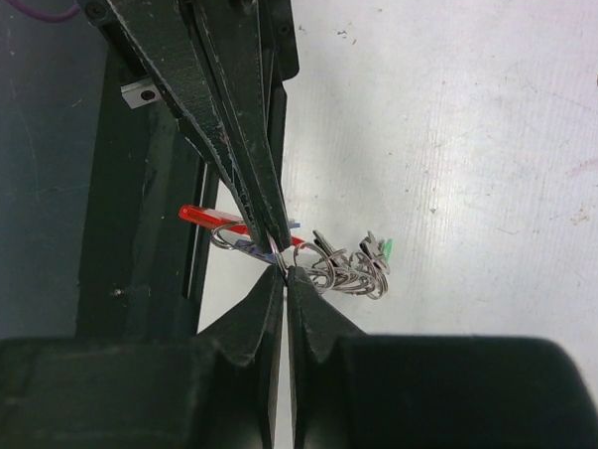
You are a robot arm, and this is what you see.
Operator: If I'm looking through this camera, how far away is pixel x=119, y=403? I need it in cm. Round it.
Robot: 3 cm
Operator: How far is pixel x=82, y=30 beyond pixel x=469, y=205 as seen from the camera? I need it in cm. Round it.
Robot: 8 cm
Operator: Would pixel x=319, y=321 be farther from the viewpoint than pixel x=299, y=171? (Y/N)
Robot: N
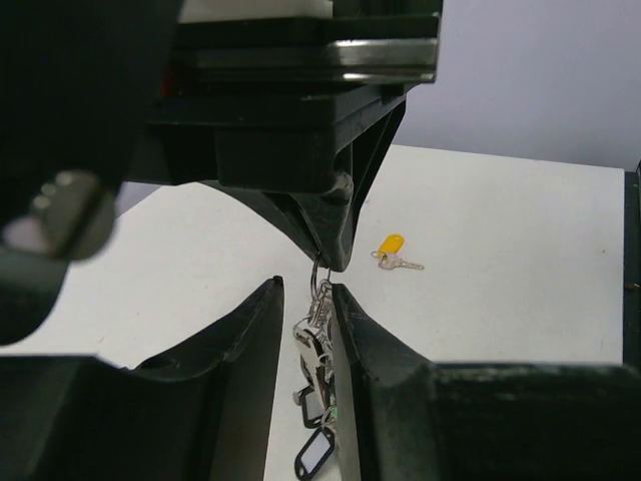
Operator: If I'm looking through this camera, how far away is pixel x=539, y=258? I need it in cm. Round it.
Robot: 45 cm
Operator: How far is pixel x=403, y=151 beyond pixel x=419, y=307 as seen from the camera? I need it in cm. Round it.
Robot: 27 cm
Operator: Would pixel x=583, y=145 be farther from the viewpoint than pixel x=397, y=91? (Y/N)
Robot: Y
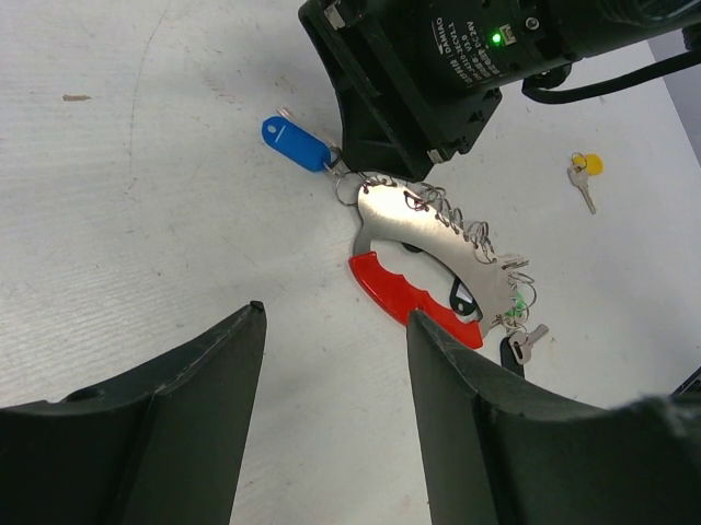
Operator: If I'm looking through this camera, how far away is pixel x=571, y=199? I need it in cm. Round it.
Robot: 42 cm
Operator: How far is pixel x=108, y=246 beyond pixel x=478, y=85 as seen from the camera? I need it in cm. Round it.
Robot: 3 cm
Operator: Would pixel x=399, y=505 be farther from the viewpoint than pixel x=431, y=161? (Y/N)
Robot: Y
